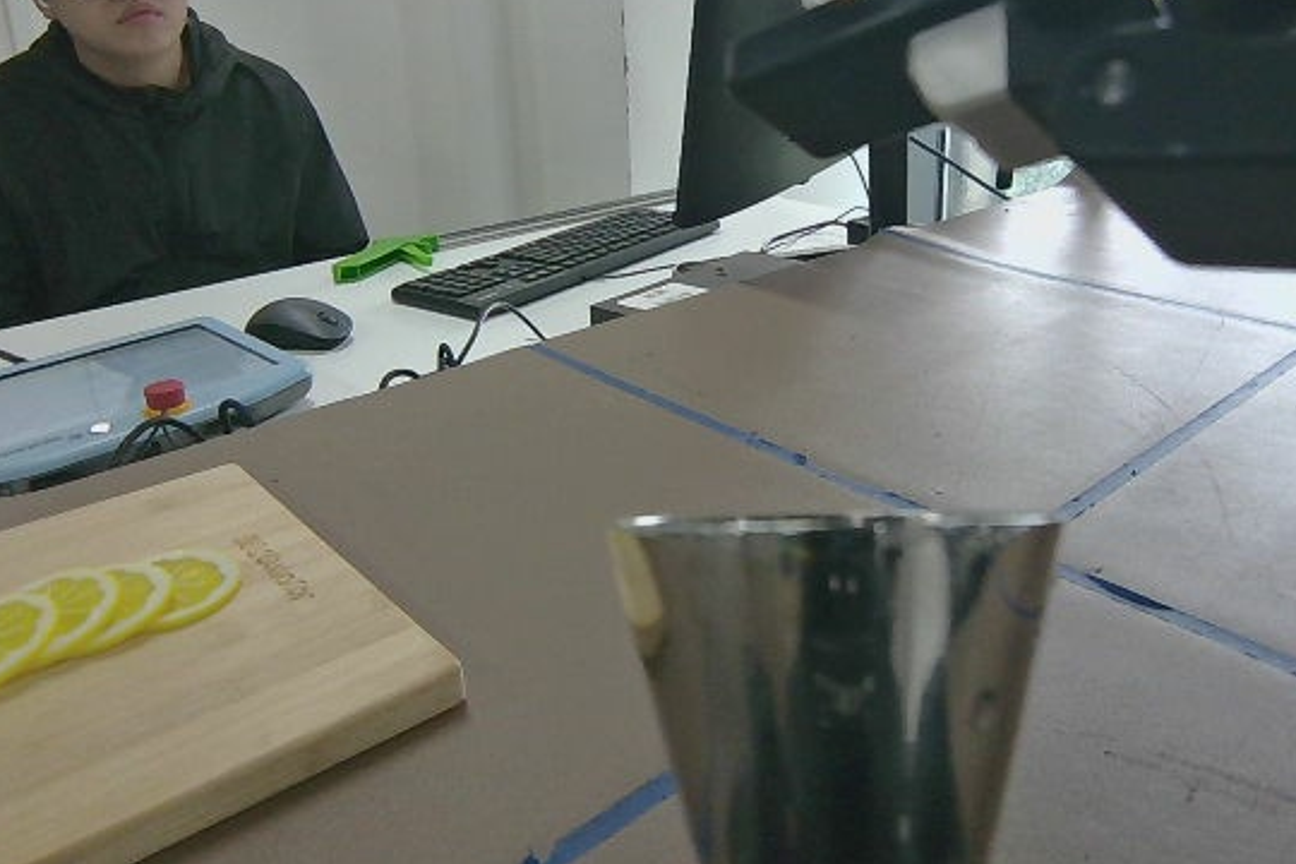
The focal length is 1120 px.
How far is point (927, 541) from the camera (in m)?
0.117
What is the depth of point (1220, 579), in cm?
49.5
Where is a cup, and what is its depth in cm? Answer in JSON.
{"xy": [834, 685], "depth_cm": 11.9}
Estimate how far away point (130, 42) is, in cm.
136.6
